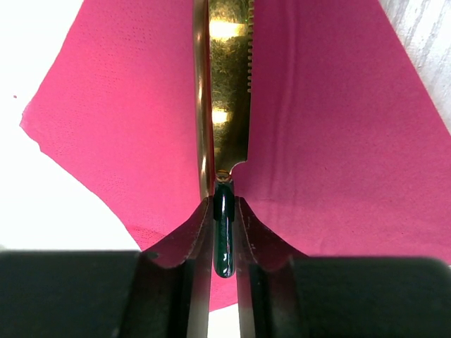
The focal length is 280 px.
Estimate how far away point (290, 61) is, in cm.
12.0
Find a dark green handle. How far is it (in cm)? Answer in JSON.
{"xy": [223, 239], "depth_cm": 13.8}
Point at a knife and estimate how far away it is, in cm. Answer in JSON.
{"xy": [232, 84], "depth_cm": 12.0}
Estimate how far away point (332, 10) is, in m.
0.11
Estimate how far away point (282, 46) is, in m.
0.12
